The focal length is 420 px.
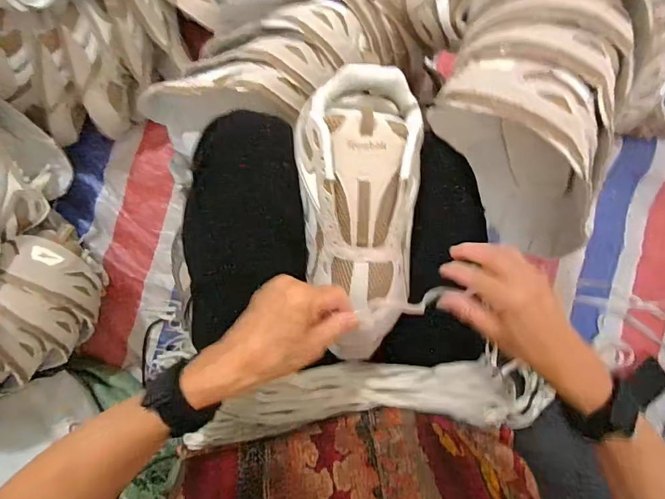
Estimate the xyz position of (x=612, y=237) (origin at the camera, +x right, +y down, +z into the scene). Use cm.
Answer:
(51.2, -2.0, 76.7)

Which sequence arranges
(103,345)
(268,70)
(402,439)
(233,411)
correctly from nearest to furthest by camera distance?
(402,439)
(233,411)
(268,70)
(103,345)

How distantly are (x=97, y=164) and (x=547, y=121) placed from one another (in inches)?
26.73

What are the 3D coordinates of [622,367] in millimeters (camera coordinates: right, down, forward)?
(528, 217, 761)

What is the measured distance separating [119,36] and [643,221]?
941 mm

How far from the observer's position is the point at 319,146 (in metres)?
0.368

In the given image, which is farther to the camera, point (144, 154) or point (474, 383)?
point (144, 154)

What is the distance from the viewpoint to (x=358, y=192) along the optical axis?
1.219 ft

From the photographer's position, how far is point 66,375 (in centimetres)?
63.6

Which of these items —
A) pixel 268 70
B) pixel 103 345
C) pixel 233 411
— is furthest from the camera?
pixel 103 345

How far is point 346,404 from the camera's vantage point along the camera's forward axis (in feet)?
1.321

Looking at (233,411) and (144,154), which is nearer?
(233,411)

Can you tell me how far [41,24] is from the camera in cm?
58.0

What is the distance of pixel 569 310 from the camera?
2.486 feet

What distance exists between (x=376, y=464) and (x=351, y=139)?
262 millimetres

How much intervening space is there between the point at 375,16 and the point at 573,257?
561 millimetres

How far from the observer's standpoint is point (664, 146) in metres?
0.762

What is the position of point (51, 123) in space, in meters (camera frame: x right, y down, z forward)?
(-0.428, -0.192, 0.637)

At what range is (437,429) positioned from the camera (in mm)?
362

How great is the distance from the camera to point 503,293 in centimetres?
33.5

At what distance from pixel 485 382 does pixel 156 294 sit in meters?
0.546

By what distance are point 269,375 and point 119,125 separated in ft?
1.862

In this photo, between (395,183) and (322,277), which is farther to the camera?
(322,277)
